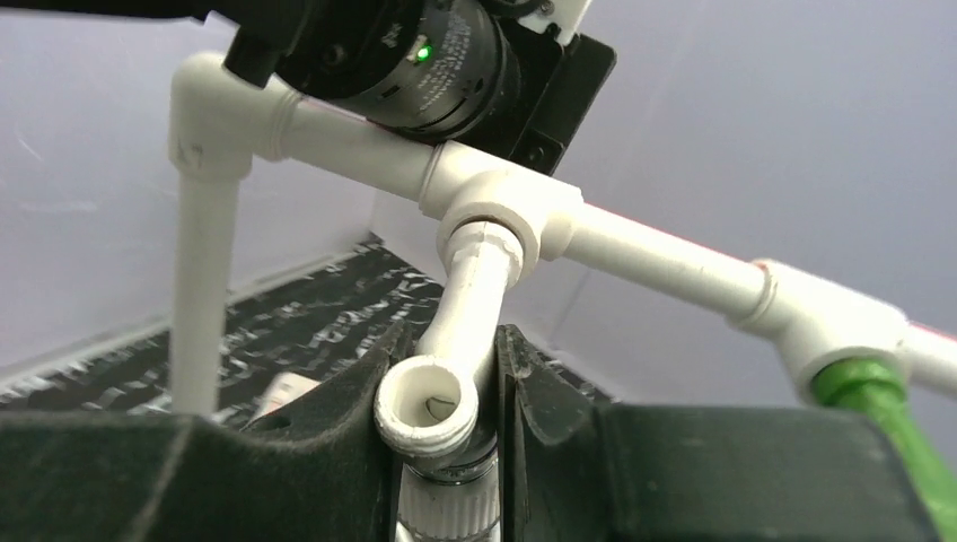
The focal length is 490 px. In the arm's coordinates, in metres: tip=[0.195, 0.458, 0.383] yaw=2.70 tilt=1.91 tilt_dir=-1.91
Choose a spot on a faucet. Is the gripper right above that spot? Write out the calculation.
Faucet: at (429, 412)
Spot straight below the gripper: (453, 333)
Error right in the image ≈ -0.006 m
Error up in the image ≈ -0.038 m
Image right, in the arm's axes = (cos(yaw), sin(yaw)) = (cos(2.70), sin(2.70)) = (-0.904, 0.427)
Image up, in the arm's axes = (-sin(yaw), cos(yaw)) = (-0.427, -0.904)
Move = error right · image right + error up · image up = -0.006 · (-0.904, 0.427) + (-0.038) · (-0.427, -0.904) = (0.022, 0.032) m
Goal = tip + move = (0.195, 0.458) + (0.022, 0.032) = (0.217, 0.490) m
Length of the move = √(0.022² + 0.032²) = 0.039 m
Lined up (within 0.02 m)? 0.039 ≥ 0.02, so no
